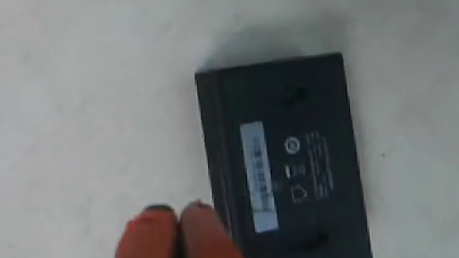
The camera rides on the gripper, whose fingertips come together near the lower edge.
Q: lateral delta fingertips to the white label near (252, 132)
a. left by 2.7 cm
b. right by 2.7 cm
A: b
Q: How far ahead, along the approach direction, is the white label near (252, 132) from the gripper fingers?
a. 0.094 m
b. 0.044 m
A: a
